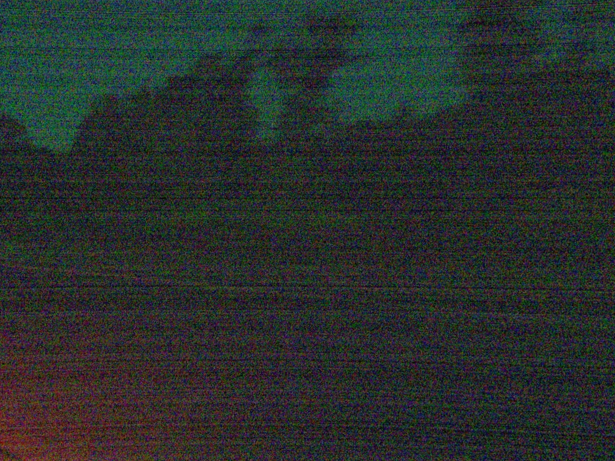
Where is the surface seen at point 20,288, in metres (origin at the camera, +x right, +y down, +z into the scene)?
(-6.21, 1.24, 11.11)

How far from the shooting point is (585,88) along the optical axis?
4666 centimetres

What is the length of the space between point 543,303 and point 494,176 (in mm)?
35030

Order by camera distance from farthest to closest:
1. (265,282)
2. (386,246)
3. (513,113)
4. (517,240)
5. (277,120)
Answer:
(277,120) > (513,113) > (265,282) > (386,246) > (517,240)

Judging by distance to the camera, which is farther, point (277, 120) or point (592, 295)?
point (277, 120)

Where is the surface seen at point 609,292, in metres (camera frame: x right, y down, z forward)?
(4.34, 0.87, 8.59)

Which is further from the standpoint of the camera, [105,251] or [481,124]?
[481,124]

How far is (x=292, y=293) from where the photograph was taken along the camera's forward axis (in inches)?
404

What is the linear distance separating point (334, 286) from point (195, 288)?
2.81 meters

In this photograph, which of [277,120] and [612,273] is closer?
[612,273]

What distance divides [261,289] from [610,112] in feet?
146

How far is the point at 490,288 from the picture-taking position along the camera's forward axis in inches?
374

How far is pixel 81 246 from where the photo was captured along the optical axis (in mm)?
16334

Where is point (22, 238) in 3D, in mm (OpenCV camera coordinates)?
(-10339, 311, 18518)

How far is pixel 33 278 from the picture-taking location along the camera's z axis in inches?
514

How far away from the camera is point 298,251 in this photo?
38.6ft

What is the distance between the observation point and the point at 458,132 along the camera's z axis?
46080 millimetres

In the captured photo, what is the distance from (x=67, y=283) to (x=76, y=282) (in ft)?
0.70

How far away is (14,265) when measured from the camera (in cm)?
1651

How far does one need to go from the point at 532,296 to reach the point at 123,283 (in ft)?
26.7

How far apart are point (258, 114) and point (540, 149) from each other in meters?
43.1

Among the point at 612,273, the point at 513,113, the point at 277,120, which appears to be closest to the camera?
the point at 612,273

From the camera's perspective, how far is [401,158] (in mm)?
45694
